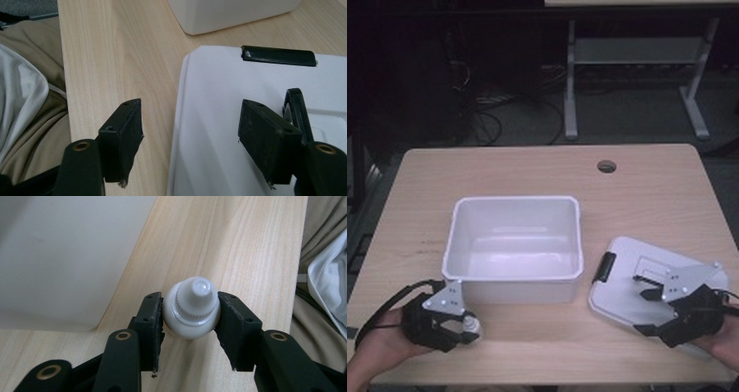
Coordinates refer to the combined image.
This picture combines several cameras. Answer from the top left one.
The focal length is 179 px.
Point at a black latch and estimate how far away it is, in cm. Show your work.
Pixel: (278, 56)
Opposite edges: (243, 52), (315, 59)
Apparent size = sqrt((315 - 243)^2 + (59 - 52)^2) = 72 px
Actual size ≈ 6.7 cm
Depth = focal length * actual size / apparent size = 179 * 6.7 / 72 = 16.7 cm
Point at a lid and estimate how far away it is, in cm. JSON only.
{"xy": [212, 123], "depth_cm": 14.1}
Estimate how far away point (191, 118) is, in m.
0.14
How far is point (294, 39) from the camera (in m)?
0.22
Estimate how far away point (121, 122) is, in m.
0.07
